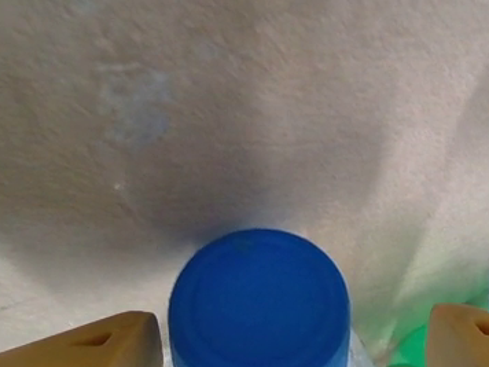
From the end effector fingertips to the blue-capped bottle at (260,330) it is 0.015 metres.
